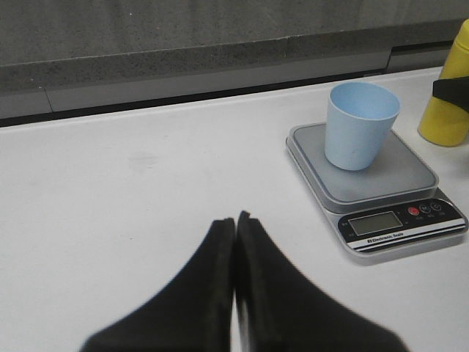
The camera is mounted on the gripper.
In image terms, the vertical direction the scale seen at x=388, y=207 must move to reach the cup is up.
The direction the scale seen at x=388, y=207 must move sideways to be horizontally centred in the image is left.
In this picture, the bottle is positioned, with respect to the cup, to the right.
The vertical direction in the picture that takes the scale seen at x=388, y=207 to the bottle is up.
